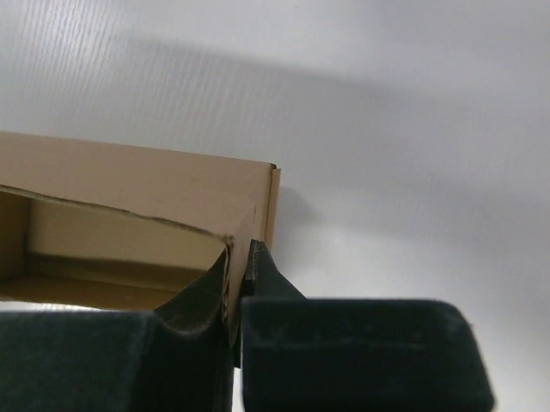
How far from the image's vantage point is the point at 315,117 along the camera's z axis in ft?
0.89

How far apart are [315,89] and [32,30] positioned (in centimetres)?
20.1

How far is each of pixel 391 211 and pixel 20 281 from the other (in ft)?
0.86

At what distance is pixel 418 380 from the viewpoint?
30mm

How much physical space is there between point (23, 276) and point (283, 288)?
234 mm

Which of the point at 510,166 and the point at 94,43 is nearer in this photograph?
the point at 94,43

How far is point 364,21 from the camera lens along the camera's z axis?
0.27m

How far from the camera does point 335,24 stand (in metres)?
0.27

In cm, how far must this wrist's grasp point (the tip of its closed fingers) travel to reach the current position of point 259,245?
1.0

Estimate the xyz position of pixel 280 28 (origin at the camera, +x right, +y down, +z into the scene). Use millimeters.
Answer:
(4, -127, 265)

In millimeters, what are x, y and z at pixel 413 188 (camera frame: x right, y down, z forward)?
(103, -13, 281)

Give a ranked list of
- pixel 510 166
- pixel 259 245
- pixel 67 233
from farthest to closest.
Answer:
1. pixel 510 166
2. pixel 67 233
3. pixel 259 245

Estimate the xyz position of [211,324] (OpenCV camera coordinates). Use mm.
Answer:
(-12, 22, 69)

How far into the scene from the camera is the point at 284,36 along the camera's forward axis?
10.45 inches

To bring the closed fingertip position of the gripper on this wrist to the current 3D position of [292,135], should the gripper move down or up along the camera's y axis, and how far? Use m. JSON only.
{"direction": "up", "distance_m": 0.069}

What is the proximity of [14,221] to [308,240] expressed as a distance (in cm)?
19.9

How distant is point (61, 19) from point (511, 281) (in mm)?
383

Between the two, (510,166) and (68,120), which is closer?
(68,120)

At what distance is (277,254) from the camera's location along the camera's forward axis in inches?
10.78

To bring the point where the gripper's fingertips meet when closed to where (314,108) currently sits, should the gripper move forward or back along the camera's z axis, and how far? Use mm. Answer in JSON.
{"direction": "forward", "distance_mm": 121}

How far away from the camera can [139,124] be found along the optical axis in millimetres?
259

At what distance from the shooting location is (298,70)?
26.8 cm

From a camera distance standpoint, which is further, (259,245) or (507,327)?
(507,327)

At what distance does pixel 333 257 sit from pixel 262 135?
10.4cm

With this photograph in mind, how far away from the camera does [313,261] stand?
10.89 inches

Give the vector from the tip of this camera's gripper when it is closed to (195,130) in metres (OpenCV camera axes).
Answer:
(-0.046, -0.072, 0.114)

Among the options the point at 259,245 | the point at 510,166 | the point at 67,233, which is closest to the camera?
the point at 259,245
